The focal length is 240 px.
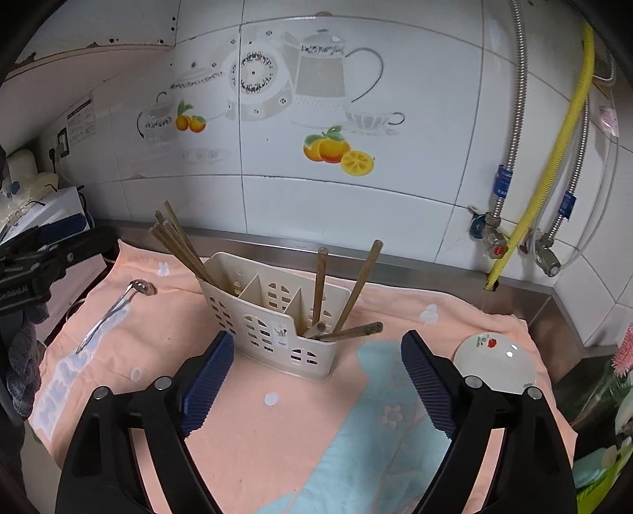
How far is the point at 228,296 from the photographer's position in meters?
0.268

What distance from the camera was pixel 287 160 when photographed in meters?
0.327

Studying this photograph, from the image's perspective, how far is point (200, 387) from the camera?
76 millimetres

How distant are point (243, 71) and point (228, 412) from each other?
477mm

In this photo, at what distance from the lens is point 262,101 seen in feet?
0.896

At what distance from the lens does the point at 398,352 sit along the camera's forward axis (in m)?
0.375

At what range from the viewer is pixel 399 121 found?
0.858 ft

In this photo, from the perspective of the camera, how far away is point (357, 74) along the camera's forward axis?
0.760 feet

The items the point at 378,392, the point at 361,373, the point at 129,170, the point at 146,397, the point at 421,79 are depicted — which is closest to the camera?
the point at 146,397

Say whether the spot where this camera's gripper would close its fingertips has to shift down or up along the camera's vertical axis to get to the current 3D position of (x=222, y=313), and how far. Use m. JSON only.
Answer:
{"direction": "down", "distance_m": 0.024}

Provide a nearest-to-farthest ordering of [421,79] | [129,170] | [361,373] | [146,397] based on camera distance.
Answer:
[146,397]
[421,79]
[361,373]
[129,170]

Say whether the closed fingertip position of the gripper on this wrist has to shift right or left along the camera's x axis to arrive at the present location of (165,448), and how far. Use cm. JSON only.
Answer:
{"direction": "left", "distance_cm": 4.3}

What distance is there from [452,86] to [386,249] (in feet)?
0.904

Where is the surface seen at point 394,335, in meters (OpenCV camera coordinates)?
(0.138, 0.116, 0.402)

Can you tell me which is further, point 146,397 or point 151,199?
point 151,199

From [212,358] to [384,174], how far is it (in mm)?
311

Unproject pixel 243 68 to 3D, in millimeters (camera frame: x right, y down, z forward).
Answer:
(-100, -279, 243)

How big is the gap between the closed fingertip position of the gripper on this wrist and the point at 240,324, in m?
0.202

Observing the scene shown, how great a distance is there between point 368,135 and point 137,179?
17.95 inches

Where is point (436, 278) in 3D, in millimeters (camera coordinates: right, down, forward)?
(201, 15, 371)

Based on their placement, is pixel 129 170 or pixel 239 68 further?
pixel 129 170

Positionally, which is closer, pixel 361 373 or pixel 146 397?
pixel 146 397

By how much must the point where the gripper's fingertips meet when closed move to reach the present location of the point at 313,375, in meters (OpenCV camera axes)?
(-0.005, 0.116, 0.196)

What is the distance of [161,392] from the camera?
65mm

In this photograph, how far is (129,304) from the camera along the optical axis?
39.7cm

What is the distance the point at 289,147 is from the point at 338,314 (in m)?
0.240

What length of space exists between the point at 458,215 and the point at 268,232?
31.5cm
